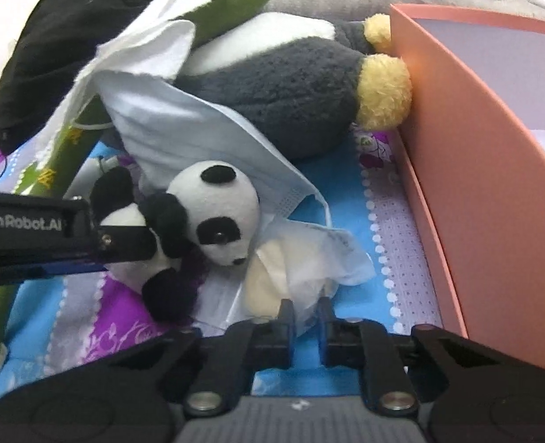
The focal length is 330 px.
How far is the wrapper near 309,259 located from the mask near 208,131? 9.3 cm
Tell me how far into the scene the box near 495,184 sits, measured from the camera. 9.4 cm
Camera distance of the wrapper near 309,259? 15.7 cm
Depth of the mask near 208,131 from the viewer? 18.3 cm
If I'm looking through this camera, how far away is pixel 346,52? 17.7 cm
